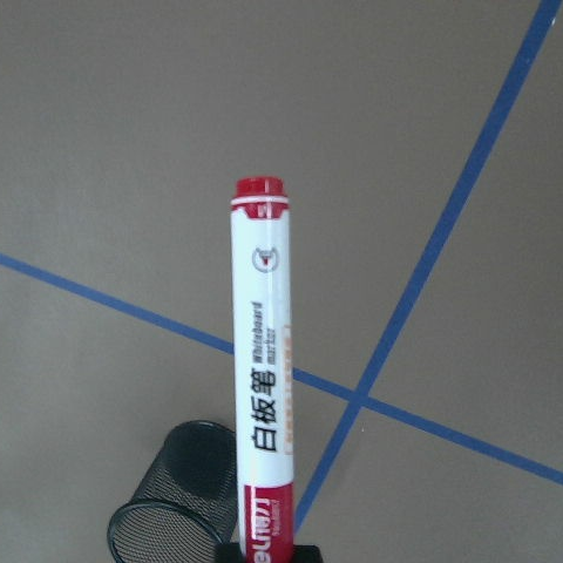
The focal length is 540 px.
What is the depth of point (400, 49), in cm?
31.8
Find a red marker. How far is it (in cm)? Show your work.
Pixel: (259, 217)
Endpoints: (235, 370), (291, 369)
Size in pixels = sqrt((291 - 235)^2 + (370 - 369)^2) = 56 px
Actual size ≈ 1.4 cm
Distance = focal length * actual size / size in pixels = 540 * 1.4 / 56 = 13.5 cm
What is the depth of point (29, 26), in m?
0.371
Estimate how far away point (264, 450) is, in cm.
13.3
